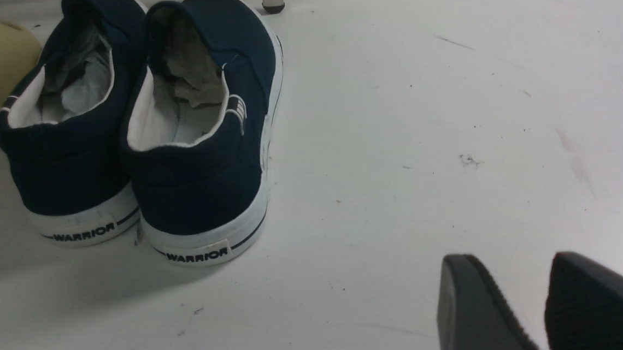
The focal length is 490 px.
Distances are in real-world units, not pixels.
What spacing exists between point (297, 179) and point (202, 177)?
0.311 feet

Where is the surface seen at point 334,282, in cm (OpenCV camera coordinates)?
(1.2, 5.6, 25.8)

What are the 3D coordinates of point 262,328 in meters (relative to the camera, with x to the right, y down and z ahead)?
(-0.024, 0.075, 0.241)

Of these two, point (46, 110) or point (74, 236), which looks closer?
point (74, 236)

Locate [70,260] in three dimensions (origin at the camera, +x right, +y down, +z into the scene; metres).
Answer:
(-0.135, 0.048, 0.277)

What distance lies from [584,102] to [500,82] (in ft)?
0.194

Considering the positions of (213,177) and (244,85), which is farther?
(244,85)

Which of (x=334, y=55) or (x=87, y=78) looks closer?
(x=87, y=78)

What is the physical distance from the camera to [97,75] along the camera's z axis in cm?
33.2

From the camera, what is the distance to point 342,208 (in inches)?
11.62

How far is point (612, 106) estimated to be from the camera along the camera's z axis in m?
0.353

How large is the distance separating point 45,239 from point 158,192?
4.21 inches

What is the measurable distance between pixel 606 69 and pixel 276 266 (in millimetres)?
304

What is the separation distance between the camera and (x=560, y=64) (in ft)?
1.298

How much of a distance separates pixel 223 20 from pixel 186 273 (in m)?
0.179

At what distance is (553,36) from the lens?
1.401ft

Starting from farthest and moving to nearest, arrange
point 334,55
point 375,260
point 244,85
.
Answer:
point 334,55 > point 244,85 > point 375,260

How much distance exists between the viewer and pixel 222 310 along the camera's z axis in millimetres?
249

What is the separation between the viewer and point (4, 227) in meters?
0.297

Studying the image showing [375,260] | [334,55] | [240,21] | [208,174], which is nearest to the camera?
[208,174]

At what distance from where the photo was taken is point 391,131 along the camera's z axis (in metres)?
0.345

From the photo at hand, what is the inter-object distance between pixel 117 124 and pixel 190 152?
67 mm

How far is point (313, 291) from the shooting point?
0.254 meters
